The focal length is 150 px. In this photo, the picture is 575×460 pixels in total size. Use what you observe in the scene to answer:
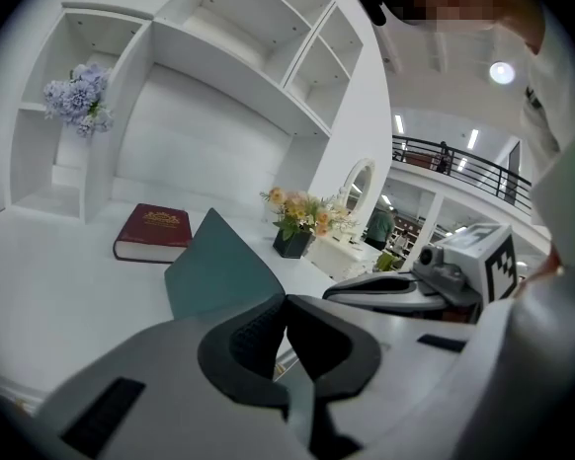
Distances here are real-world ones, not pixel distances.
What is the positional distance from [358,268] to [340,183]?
726 mm

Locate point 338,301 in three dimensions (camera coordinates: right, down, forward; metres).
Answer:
(0.044, 0.063, 0.121)

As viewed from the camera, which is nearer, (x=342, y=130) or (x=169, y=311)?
(x=169, y=311)

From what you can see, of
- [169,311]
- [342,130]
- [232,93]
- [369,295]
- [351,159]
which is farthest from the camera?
[351,159]

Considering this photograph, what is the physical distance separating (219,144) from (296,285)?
0.602 meters

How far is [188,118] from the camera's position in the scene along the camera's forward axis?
0.401 metres

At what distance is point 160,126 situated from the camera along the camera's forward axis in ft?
1.161

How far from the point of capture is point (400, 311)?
9.5cm

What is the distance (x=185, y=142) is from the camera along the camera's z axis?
43.8 centimetres

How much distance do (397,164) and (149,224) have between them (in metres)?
4.557

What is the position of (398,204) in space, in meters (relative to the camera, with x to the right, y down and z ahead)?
(3.228, -0.693, 3.738)

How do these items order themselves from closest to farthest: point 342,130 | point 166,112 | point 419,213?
1. point 166,112
2. point 342,130
3. point 419,213

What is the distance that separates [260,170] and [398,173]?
13.265 ft

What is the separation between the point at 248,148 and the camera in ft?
1.992

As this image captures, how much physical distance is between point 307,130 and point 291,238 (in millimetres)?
469

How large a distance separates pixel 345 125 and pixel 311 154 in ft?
2.011

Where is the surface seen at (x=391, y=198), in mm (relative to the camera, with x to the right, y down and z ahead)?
(3081, -884, 3853)

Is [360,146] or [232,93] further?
[360,146]

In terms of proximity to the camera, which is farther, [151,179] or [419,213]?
[419,213]

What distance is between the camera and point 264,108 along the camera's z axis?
48.6 cm

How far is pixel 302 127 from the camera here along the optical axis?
556 millimetres

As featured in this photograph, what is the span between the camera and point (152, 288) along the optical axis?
192 millimetres

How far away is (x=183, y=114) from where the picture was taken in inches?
14.99
